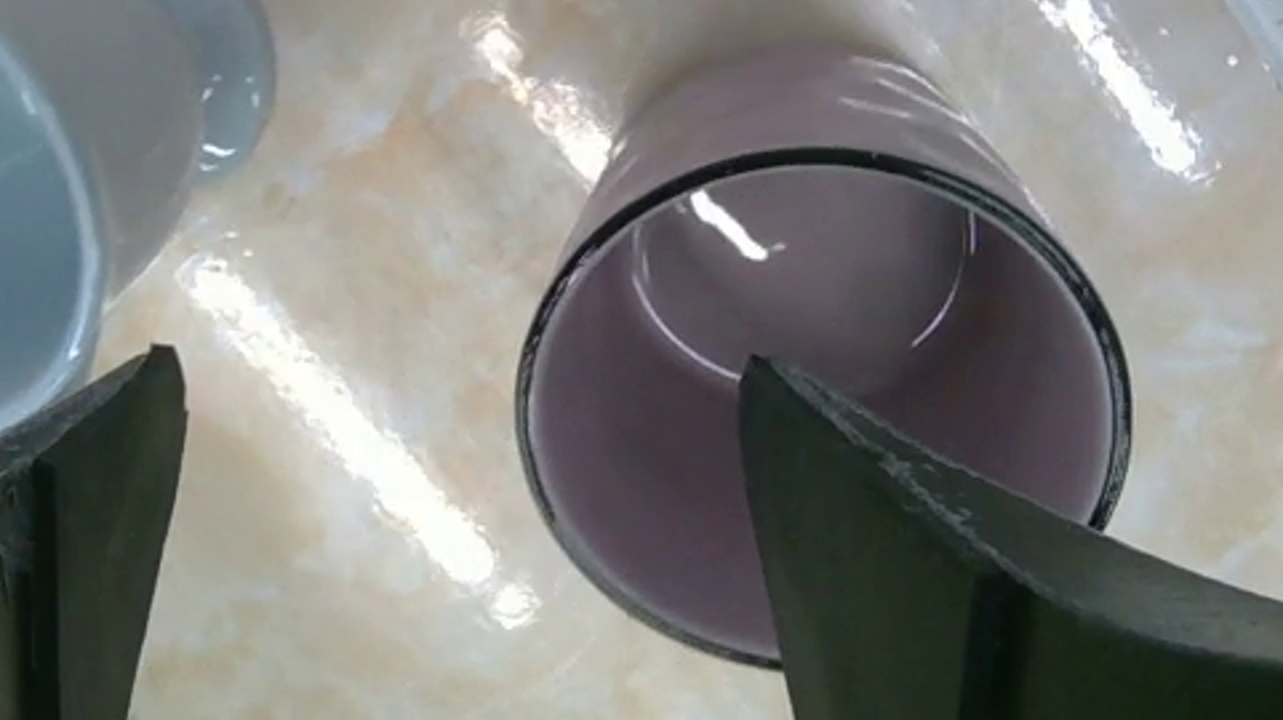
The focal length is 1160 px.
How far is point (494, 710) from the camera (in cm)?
31.9
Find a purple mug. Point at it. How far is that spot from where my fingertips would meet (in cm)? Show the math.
Where the fingertips would meet: pixel (460, 381), depth ≈ 14.9 cm
Purple mug: pixel (809, 233), depth ≈ 24.7 cm
Forward = object depth − fingertip depth = 24.7 − 14.9 = 9.8 cm
Right of the fingertips ≈ 7.2 cm
Down from the fingertips ≈ -1.8 cm
Total distance = √(forward² + right² + down²) = √(9.8² + 7.2² + (-1.8)²) = 12.3 cm
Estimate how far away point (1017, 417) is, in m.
0.197
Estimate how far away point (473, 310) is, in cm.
27.5
